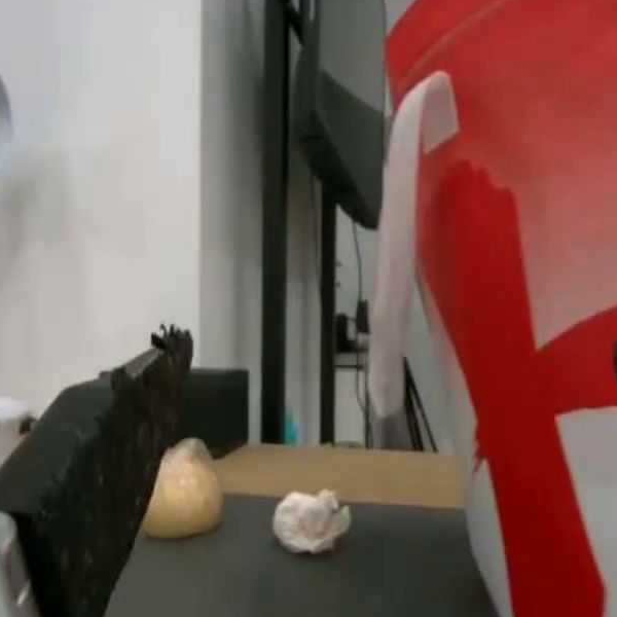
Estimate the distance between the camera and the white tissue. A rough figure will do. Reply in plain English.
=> I'd say 43 centimetres.
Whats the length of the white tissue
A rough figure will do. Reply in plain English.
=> Looks like 7 centimetres.
